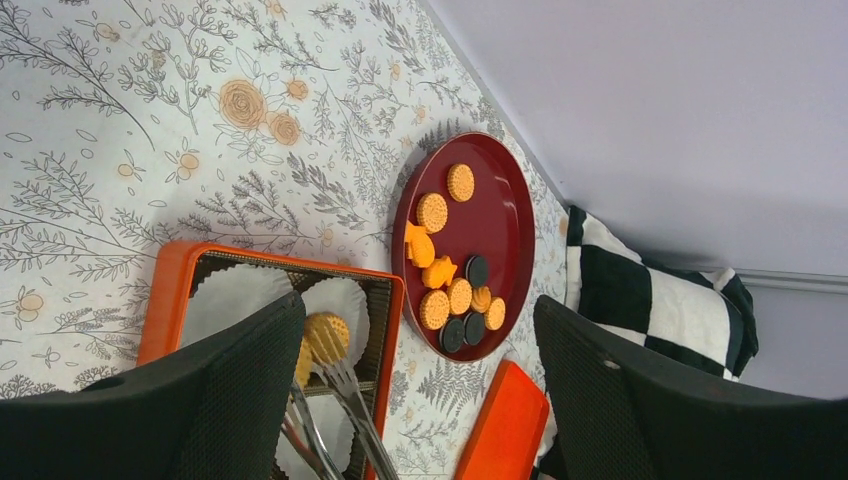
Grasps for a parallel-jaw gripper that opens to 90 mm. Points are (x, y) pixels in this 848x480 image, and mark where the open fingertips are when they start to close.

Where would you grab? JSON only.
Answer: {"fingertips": [[454, 154], [457, 208]]}

